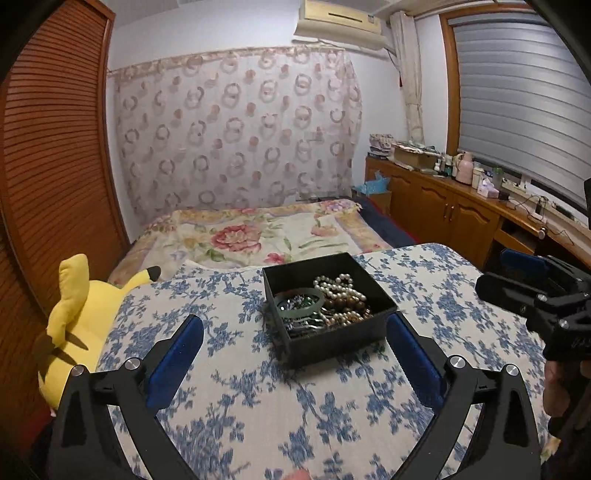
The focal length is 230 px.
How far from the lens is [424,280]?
355 millimetres

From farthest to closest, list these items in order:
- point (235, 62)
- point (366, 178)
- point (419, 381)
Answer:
1. point (366, 178)
2. point (235, 62)
3. point (419, 381)

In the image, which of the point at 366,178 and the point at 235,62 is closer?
the point at 235,62

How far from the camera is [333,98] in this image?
5.720 ft

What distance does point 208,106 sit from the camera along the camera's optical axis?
1.548 m

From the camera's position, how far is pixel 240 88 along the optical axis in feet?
5.066

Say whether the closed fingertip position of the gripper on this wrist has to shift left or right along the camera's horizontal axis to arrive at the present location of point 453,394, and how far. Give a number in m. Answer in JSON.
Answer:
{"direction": "right", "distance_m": 0.049}

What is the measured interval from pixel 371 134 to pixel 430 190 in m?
0.996

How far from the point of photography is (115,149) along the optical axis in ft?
4.671

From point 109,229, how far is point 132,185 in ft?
3.642

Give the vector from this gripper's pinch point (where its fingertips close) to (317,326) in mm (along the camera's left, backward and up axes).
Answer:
(-27, -132, -56)

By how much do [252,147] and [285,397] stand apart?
6.540 feet

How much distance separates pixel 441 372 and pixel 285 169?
6.940 feet

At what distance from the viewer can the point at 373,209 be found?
137.1cm

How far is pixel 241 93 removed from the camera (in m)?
1.571

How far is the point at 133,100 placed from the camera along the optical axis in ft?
4.193

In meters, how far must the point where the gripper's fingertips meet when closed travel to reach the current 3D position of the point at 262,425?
0.140

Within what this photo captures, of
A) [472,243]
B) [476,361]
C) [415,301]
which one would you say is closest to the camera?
[476,361]

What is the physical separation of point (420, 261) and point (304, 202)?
1.892 metres

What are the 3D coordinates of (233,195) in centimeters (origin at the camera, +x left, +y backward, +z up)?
(57.2, -200.8, 52.0)

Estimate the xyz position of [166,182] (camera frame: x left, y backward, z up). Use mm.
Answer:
(1175, -1764, 622)

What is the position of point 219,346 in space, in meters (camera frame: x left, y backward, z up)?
(0.094, -0.252, -0.118)

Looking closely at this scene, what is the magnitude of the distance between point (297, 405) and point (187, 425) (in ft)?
0.381

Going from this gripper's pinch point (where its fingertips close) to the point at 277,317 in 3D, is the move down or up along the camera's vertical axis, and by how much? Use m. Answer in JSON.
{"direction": "down", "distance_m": 0.038}

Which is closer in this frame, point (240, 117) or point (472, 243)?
point (472, 243)

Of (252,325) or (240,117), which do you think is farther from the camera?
(240,117)

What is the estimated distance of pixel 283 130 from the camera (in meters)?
1.829
